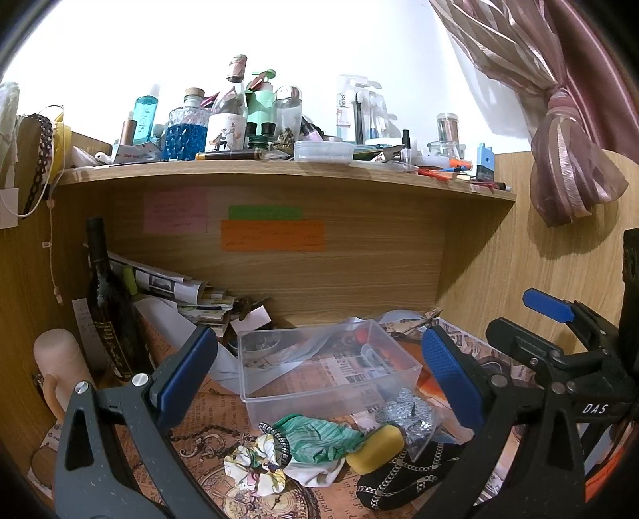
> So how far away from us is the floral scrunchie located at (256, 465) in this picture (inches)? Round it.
8 inches.
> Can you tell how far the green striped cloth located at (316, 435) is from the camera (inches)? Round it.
9 inches.
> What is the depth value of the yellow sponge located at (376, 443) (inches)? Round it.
8 inches.
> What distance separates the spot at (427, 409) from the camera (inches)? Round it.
9 inches.
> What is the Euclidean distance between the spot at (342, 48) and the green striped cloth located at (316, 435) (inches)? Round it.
29 inches.
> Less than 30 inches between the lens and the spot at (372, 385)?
Yep.
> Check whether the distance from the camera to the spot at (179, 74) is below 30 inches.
Yep.
